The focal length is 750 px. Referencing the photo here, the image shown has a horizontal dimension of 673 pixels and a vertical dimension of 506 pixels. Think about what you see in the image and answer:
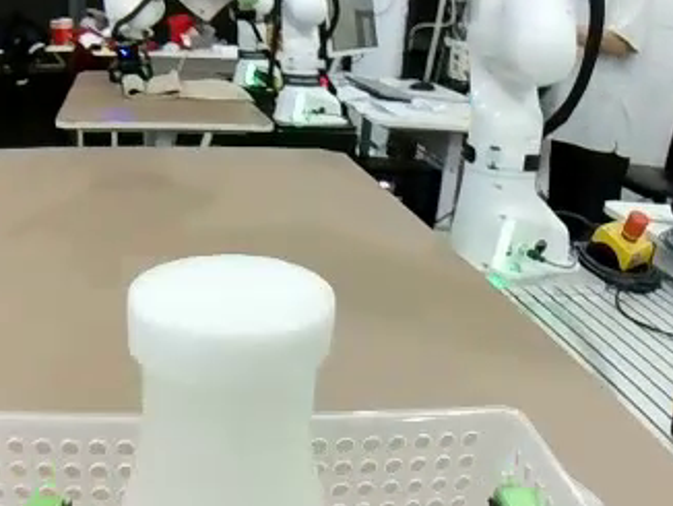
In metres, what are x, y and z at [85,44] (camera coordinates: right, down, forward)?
(-1.381, -1.182, 3.909)

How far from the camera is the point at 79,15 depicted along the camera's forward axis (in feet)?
14.700

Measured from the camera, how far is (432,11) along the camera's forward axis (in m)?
5.289

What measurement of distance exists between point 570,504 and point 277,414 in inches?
6.41

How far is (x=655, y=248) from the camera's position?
3.968 ft

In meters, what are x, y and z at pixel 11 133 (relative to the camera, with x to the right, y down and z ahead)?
(-2.101, -0.806, 4.515)

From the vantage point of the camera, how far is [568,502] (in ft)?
0.913

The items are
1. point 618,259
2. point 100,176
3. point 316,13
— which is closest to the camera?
point 100,176

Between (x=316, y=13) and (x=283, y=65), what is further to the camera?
(x=283, y=65)

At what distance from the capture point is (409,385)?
50.3 cm

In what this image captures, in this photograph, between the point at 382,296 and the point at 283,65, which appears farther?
the point at 283,65

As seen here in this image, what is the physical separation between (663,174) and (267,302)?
10.851ft

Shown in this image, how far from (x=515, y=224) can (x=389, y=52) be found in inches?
115.77

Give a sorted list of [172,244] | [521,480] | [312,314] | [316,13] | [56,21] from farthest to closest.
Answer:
[56,21] > [316,13] > [172,244] > [521,480] > [312,314]

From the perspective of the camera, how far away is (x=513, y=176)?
1067mm

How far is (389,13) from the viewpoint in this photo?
3.770 meters

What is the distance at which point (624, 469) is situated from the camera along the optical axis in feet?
1.390

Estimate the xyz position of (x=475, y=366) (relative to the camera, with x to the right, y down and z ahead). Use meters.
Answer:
(0.103, 0.083, 0.541)

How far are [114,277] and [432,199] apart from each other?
2.670 metres

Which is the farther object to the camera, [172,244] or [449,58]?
[449,58]

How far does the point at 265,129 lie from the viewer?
202.6 centimetres

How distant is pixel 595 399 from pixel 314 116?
68.89 inches

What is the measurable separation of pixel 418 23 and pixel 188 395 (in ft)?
17.743
